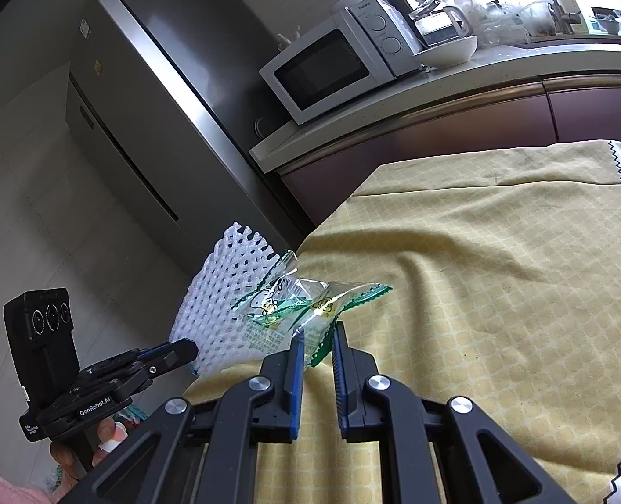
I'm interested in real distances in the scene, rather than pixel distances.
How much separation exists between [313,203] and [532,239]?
0.665m

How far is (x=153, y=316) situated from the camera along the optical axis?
4.321 feet

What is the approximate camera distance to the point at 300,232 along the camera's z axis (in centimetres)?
87.0

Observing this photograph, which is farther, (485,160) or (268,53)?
(268,53)

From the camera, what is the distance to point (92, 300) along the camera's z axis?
1.070m

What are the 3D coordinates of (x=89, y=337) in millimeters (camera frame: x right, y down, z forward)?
(-1172, 427, 1014)

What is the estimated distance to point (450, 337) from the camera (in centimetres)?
14.9

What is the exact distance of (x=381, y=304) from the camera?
0.209 meters

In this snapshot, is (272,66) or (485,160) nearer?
(485,160)

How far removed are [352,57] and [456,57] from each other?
27.8 centimetres

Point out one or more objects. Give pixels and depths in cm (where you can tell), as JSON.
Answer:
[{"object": "clear green snack wrapper", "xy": [300, 309]}, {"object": "foam net", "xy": [221, 305]}, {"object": "steel fridge", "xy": [138, 107], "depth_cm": 64.9}]

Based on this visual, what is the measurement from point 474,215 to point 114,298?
1565mm

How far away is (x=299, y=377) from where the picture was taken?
82 millimetres

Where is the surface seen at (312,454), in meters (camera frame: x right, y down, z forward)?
(0.000, 0.130, 0.139)

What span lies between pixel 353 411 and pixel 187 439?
0.050 metres

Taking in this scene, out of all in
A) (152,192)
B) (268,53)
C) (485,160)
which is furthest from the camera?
(152,192)

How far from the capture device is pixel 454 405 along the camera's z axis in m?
0.060

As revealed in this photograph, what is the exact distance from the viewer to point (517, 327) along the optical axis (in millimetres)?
124
